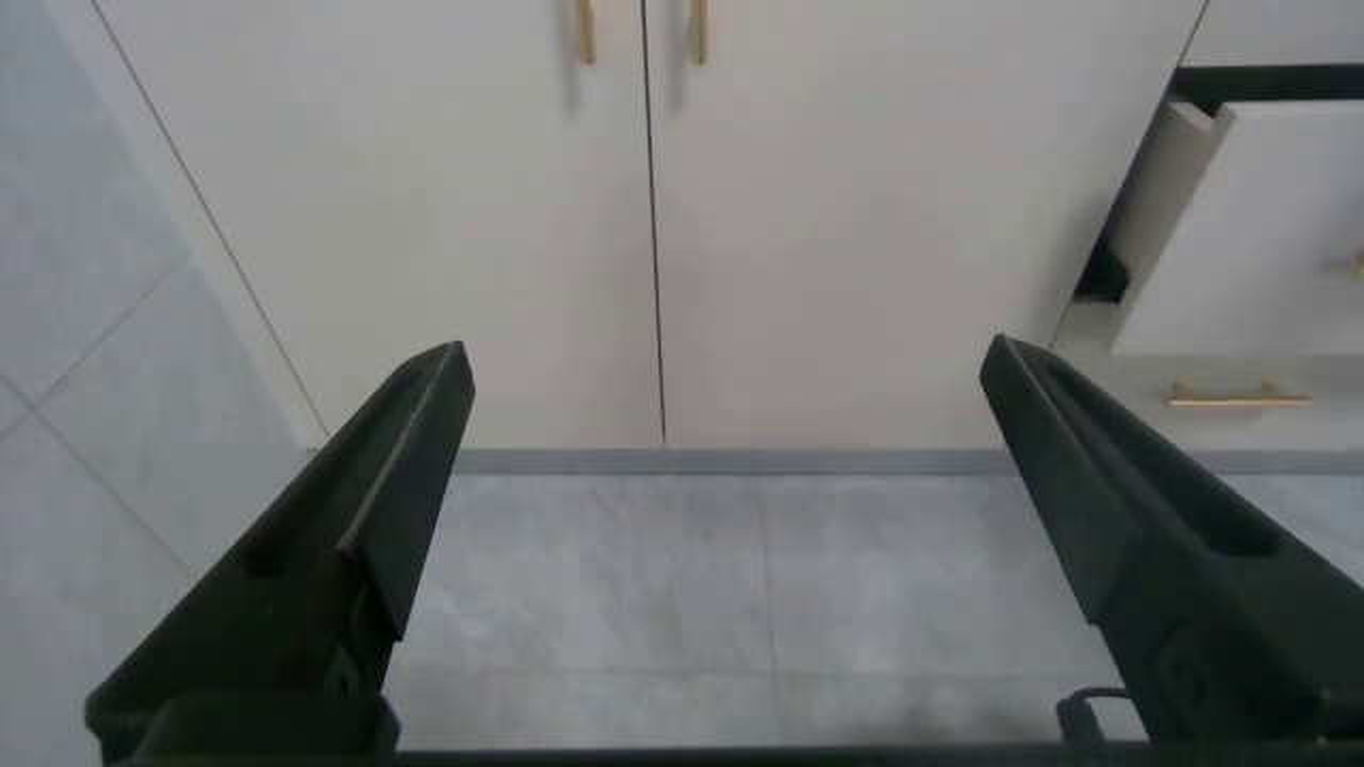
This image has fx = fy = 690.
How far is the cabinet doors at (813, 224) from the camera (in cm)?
57.3
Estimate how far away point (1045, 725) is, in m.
0.671
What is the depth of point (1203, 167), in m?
0.483
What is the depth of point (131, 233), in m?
0.524
